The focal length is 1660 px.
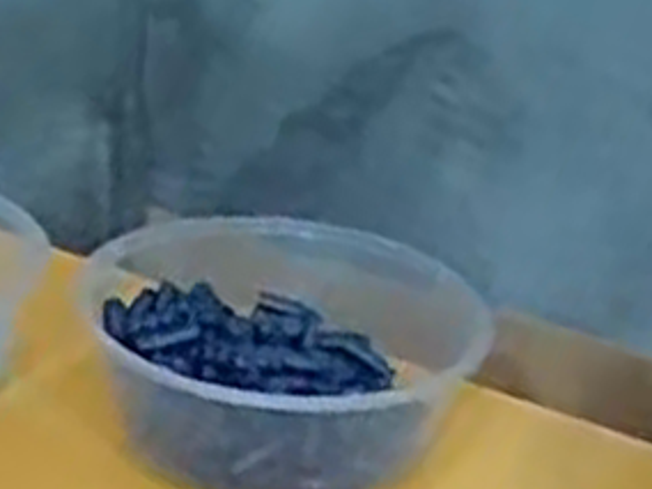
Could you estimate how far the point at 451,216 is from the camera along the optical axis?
1168 mm

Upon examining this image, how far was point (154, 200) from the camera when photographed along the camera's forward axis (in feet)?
4.01

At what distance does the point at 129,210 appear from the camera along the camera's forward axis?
1.20 metres

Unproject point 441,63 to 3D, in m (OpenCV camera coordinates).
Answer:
(0.073, -0.115, 1.054)

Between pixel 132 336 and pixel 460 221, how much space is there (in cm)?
59.3

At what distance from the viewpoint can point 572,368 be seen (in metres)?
1.05

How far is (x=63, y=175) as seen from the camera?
1.17 m

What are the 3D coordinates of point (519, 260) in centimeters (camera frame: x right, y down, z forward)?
(13.6, 1.1, 117.8)

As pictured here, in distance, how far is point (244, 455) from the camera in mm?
544

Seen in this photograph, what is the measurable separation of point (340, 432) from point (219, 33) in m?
0.65

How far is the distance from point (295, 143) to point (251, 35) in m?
0.10

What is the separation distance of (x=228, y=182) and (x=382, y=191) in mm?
142

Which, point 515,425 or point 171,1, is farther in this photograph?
point 171,1

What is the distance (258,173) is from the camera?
4.052 feet

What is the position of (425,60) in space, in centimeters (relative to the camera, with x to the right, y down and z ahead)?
(6.3, -11.7, 106.0)

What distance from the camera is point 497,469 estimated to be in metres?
0.60

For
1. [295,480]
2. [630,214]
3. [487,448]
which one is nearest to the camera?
[295,480]

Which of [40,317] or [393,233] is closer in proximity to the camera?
[40,317]

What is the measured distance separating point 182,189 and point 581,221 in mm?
305

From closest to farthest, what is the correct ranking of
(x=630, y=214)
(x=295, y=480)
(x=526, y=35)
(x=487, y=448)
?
(x=295, y=480) < (x=487, y=448) < (x=526, y=35) < (x=630, y=214)

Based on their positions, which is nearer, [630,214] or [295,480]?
[295,480]

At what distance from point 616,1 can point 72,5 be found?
1.401ft

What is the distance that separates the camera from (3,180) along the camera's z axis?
1.18 m
